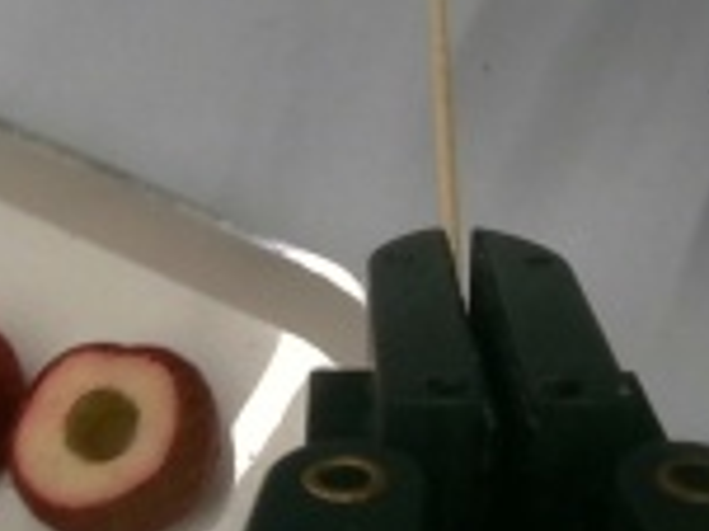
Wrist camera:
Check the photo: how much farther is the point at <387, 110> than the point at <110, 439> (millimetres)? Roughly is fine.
approx. 44 millimeters

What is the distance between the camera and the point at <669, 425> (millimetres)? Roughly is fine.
approx. 168 millimeters

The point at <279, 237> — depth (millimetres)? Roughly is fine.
approx. 183 millimeters

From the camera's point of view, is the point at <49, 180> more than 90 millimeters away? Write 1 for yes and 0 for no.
1

